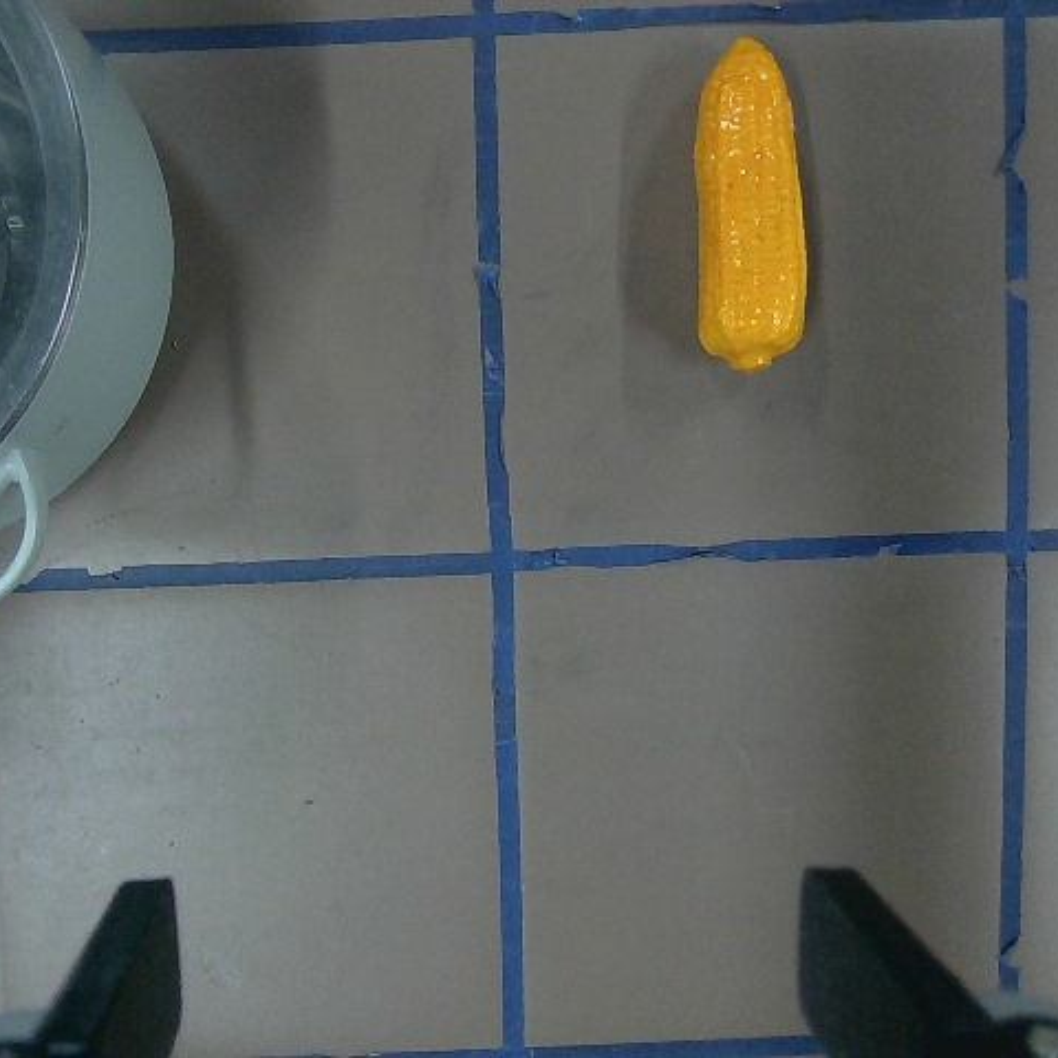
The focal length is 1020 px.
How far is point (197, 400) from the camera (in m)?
0.460
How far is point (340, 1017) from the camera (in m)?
0.483
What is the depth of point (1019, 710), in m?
0.473
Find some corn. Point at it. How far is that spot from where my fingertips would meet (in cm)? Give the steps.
Where the fingertips would meet: at (483, 905), depth ≈ 16.0 cm
Corn: at (750, 197), depth ≈ 42.1 cm
Ahead = object depth - fingertip depth = 42.1 - 16.0 = 26.1 cm
Right of the fingertips ≈ 12.8 cm
Down from the fingertips ≈ -19.4 cm
Total distance = √(ahead² + right² + down²) = √(26.1² + 12.8² + (-19.4)²) = 34.9 cm
